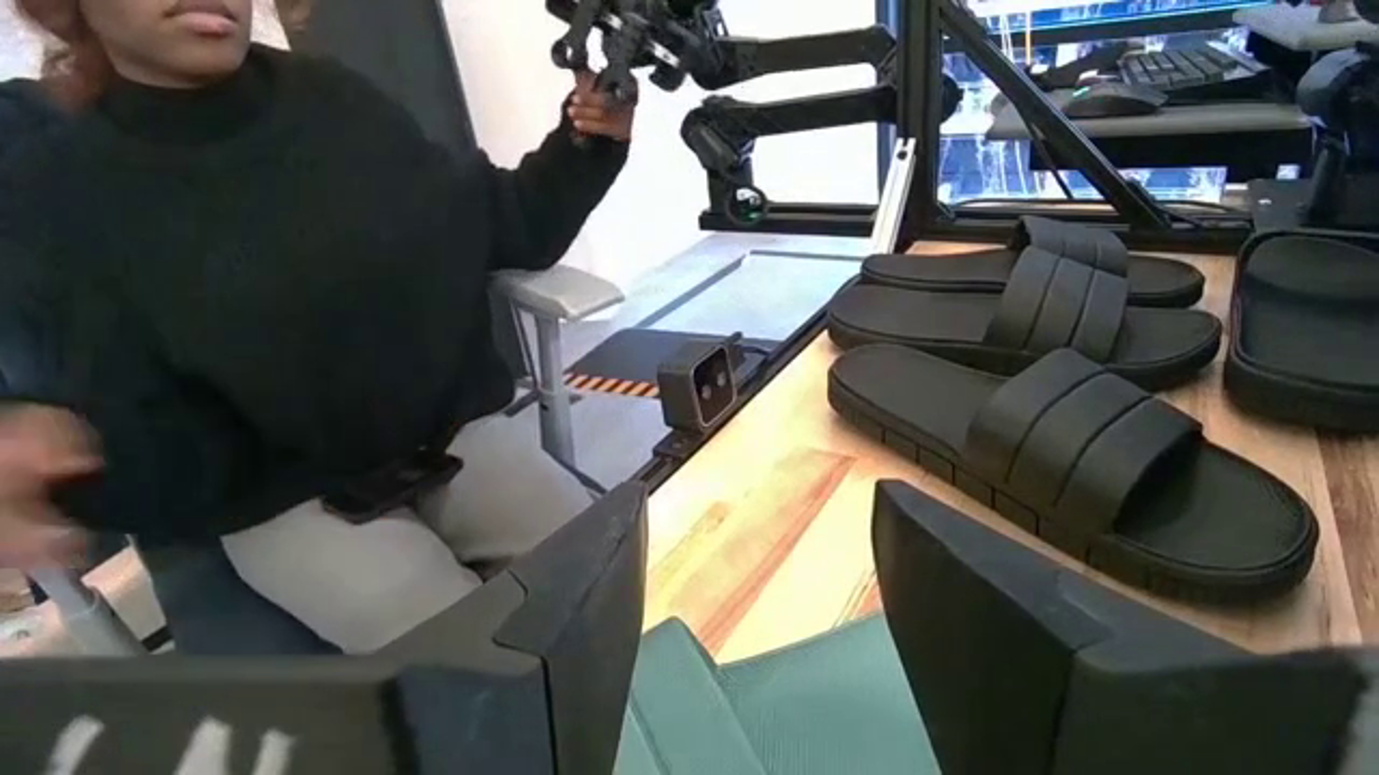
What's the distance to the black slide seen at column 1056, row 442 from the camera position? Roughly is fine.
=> 31cm.
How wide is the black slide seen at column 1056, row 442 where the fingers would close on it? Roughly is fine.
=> 9cm.
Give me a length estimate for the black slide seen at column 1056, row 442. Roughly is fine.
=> 25cm.
